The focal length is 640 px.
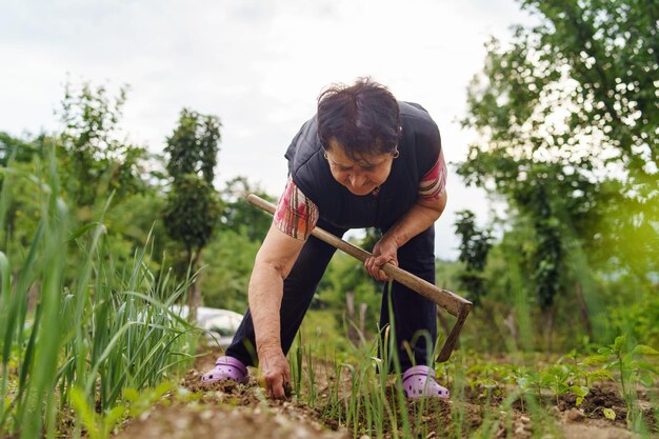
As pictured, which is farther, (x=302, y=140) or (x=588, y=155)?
(x=588, y=155)

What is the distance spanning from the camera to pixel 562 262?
10594mm

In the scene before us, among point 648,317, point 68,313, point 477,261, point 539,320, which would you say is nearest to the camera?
point 68,313

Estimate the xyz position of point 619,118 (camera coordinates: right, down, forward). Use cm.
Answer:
(399, -139, 873)

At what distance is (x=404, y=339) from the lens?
2848 millimetres

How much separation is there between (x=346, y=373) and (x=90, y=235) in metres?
3.10

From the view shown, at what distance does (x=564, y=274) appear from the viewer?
10945 mm

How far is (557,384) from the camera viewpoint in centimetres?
231

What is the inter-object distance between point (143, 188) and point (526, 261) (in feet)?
24.8

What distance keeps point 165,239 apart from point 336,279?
7021 millimetres

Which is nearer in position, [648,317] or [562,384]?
[562,384]

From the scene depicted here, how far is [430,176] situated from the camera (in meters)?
2.60

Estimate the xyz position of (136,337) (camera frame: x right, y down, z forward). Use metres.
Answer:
(-0.60, 0.36, 1.96)

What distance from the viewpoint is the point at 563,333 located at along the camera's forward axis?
512 inches

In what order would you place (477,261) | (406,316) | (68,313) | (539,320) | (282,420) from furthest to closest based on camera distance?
(539,320)
(477,261)
(406,316)
(68,313)
(282,420)

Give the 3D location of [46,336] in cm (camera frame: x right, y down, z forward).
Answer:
(-47, 19, 105)

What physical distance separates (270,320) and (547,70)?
28.6ft

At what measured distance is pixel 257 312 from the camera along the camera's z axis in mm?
2361

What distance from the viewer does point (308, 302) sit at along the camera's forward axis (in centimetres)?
296

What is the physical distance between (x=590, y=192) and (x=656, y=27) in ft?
7.98

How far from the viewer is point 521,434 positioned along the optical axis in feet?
5.59

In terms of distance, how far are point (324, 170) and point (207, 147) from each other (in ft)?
27.0

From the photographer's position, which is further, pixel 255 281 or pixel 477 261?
pixel 477 261
